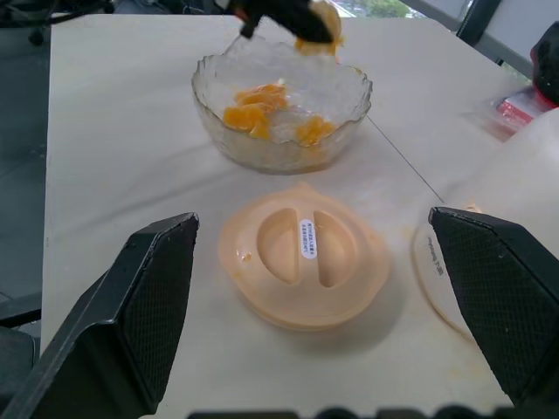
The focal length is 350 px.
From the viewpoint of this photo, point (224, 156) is 38 centimetres away.
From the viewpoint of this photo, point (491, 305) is 7 centimetres away.
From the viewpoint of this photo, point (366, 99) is 37 centimetres away.
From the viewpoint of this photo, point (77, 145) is 36 centimetres away.
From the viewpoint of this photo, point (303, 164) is 36 centimetres away.
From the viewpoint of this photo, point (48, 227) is 29 centimetres away.
